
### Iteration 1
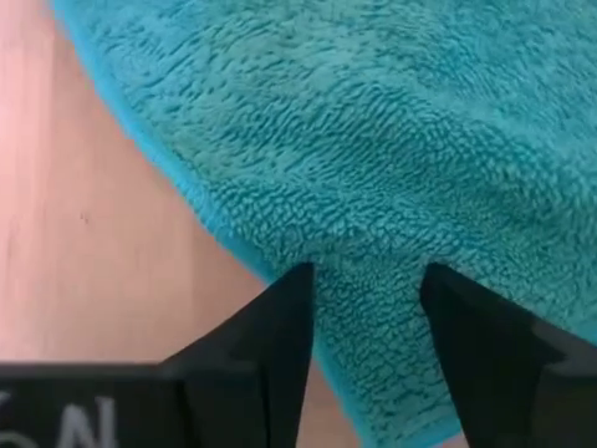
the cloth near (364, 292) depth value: 4.2 inches
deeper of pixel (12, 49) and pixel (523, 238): Pixel (12, 49)

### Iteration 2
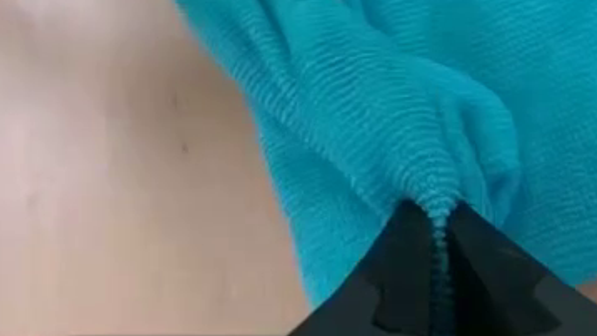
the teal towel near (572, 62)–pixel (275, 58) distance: 3.0 inches

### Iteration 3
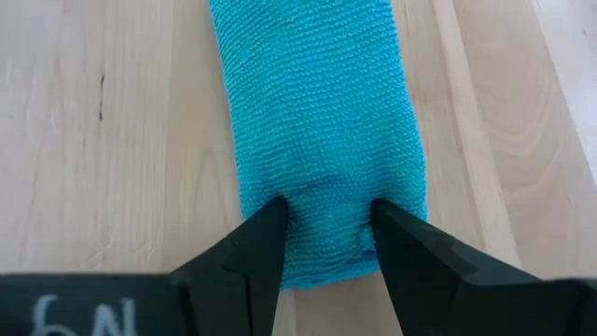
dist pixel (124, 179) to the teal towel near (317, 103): 3.1 inches
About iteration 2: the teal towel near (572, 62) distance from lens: 4.8 inches

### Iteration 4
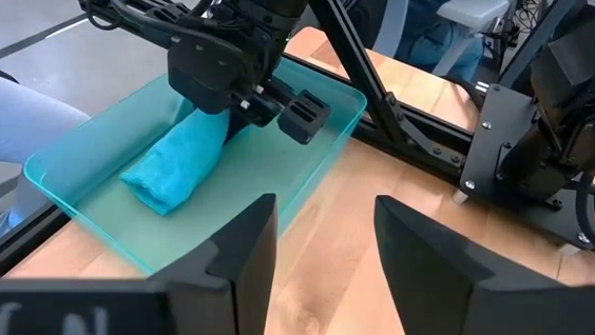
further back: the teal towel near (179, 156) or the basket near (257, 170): The basket
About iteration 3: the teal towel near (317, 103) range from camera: 4.2 inches
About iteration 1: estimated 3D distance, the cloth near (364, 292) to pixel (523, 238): 1.8 inches
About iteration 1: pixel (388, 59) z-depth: 4.4 inches
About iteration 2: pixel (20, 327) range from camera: 7.6 inches
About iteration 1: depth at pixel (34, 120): 5.0 inches
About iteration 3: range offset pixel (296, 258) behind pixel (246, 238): 1.2 inches
